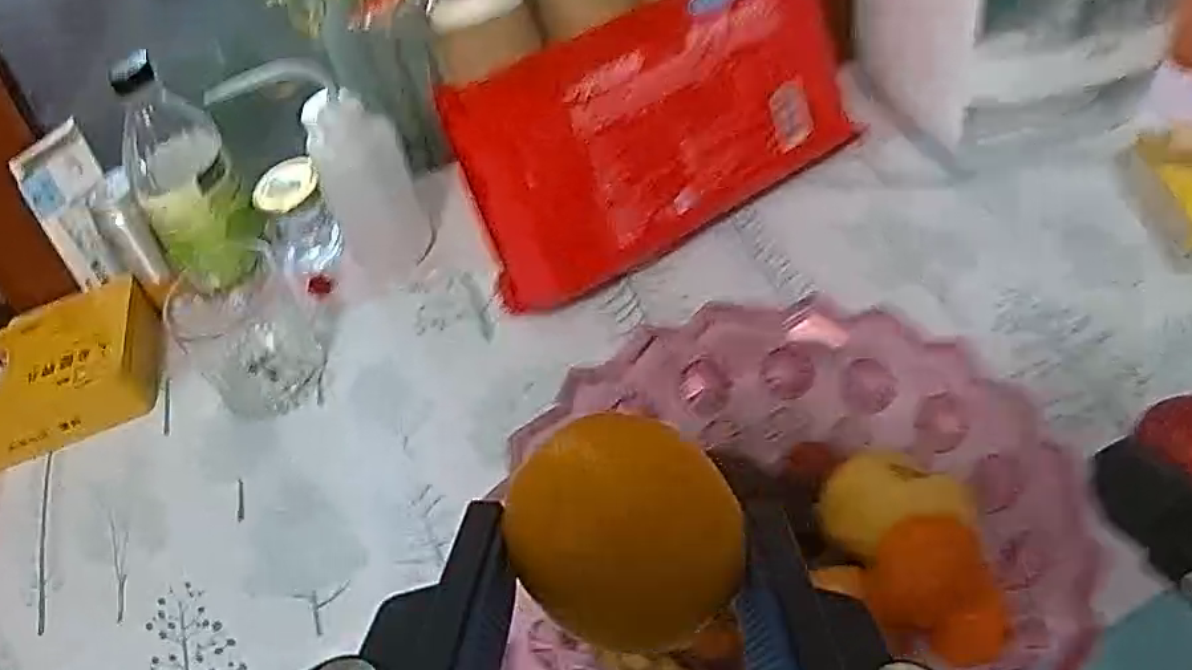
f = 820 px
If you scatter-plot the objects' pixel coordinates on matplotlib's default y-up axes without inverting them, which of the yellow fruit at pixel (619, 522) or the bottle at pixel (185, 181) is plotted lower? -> the bottle
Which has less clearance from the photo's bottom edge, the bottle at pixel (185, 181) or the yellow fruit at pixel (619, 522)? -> the yellow fruit
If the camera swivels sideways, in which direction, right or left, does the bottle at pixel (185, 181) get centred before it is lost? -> left
